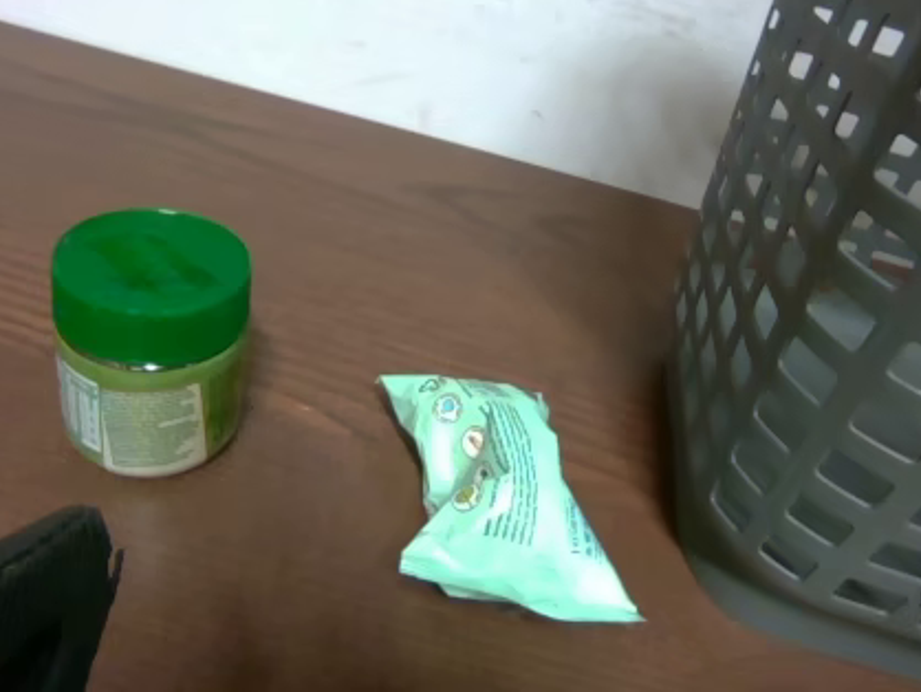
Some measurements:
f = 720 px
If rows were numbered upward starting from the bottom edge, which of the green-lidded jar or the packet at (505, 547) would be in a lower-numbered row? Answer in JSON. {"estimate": "the packet"}
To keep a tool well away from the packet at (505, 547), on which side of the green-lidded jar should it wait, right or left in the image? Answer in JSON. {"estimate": "left"}
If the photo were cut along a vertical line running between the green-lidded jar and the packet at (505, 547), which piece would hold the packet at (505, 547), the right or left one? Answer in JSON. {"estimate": "right"}
